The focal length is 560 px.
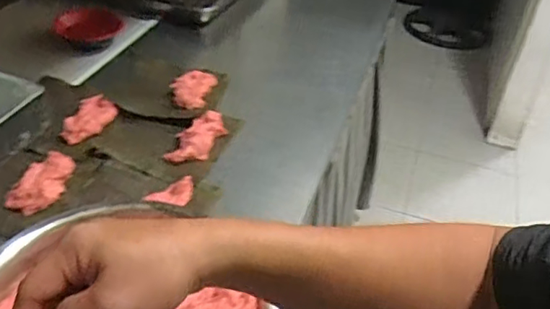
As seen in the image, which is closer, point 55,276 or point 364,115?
point 55,276

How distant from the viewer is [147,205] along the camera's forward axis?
2.070 ft

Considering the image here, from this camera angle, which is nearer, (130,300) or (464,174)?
(130,300)

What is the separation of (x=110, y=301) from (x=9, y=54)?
89.3 centimetres

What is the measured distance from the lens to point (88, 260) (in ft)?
1.160

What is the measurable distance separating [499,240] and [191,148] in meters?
0.555

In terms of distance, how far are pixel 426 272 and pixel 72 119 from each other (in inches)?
26.44

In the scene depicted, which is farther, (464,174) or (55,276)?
(464,174)

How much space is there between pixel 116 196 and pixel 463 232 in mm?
544

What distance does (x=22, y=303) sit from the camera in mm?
366

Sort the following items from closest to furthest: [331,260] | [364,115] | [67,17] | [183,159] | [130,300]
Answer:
[130,300] → [331,260] → [183,159] → [67,17] → [364,115]

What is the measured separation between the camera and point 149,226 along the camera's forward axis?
0.373 meters

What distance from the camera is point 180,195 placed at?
2.598 feet

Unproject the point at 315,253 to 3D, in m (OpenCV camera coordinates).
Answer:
(0.028, 0.069, 0.392)

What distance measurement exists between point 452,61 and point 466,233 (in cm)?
226.2

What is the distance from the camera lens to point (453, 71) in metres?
2.453

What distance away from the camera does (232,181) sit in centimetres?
86.4

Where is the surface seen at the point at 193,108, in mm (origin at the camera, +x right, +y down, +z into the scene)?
(-143, -81, 989)

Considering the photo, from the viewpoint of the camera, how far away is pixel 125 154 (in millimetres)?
853

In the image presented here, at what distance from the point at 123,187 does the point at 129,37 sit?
49.1cm

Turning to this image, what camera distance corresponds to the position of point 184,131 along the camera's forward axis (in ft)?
2.973

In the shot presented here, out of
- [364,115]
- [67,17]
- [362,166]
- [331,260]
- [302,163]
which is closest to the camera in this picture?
[331,260]

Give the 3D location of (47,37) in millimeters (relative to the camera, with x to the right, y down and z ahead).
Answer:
(-449, -230, 1109)
